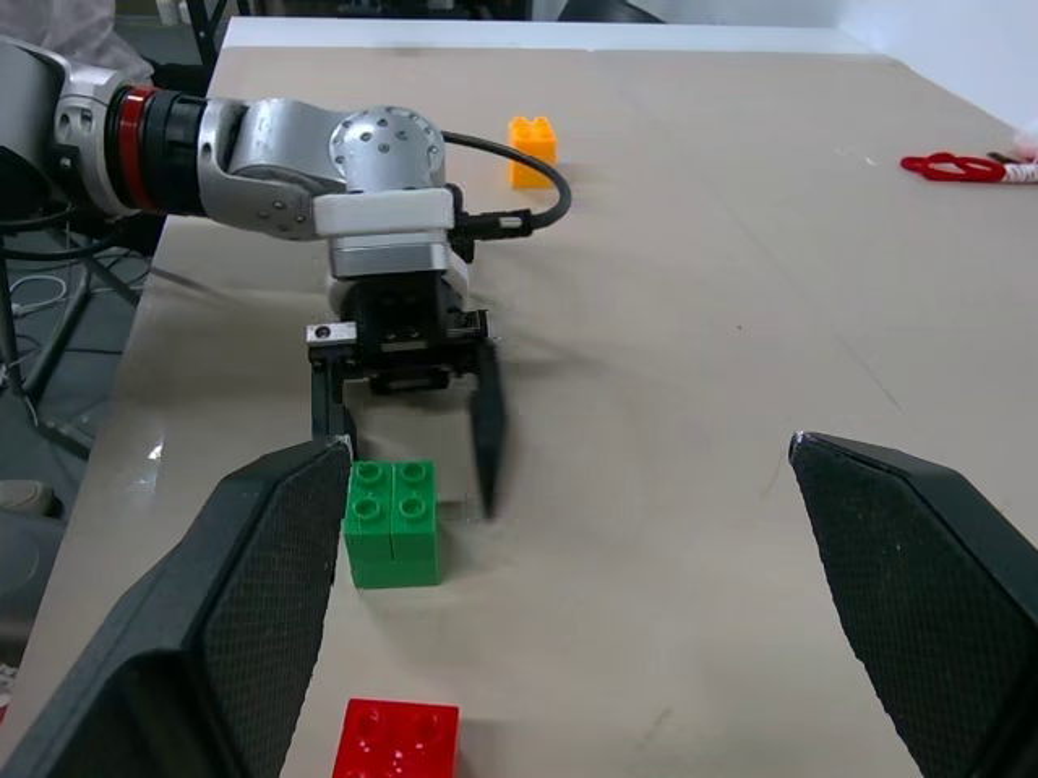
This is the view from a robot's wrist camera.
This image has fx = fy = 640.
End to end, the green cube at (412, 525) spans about 4 cm.
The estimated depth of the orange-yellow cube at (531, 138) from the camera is 45 cm.
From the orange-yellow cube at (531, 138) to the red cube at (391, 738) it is 39 cm.
